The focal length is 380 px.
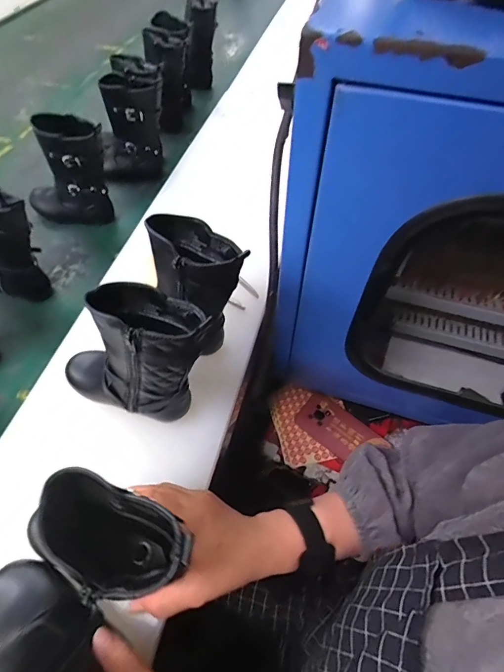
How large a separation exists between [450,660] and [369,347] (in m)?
0.56

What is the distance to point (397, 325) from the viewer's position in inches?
26.03

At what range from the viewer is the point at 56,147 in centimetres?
56.6

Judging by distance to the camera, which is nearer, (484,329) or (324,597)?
(324,597)

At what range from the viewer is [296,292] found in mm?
495

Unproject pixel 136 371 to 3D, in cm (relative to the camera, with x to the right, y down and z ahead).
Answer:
(-10.6, 3.3, 35.5)

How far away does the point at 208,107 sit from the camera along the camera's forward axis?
0.99 metres

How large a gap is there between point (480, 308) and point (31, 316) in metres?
0.68

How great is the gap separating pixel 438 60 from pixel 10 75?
1.32m

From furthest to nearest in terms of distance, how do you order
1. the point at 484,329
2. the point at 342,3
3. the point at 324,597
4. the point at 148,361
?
1. the point at 484,329
2. the point at 324,597
3. the point at 342,3
4. the point at 148,361

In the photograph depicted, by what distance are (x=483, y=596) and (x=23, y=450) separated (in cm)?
43.9

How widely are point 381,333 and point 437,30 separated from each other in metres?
0.47

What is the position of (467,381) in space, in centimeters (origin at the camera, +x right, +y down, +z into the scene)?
(40.3, 8.6, 72.0)

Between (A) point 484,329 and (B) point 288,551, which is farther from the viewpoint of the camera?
(A) point 484,329

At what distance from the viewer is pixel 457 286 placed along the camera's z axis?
606 mm

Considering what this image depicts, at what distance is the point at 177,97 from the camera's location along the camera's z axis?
837 millimetres

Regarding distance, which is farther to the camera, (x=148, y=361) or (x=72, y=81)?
(x=72, y=81)

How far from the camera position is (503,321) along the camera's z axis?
0.57 metres

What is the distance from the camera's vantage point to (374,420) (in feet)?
2.34

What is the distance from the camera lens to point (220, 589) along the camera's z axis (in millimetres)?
315

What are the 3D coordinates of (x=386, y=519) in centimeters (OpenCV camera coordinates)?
(12.3, 16.7, 35.0)

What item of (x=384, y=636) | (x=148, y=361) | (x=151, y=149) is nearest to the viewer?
(x=384, y=636)

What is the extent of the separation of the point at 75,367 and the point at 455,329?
596 millimetres
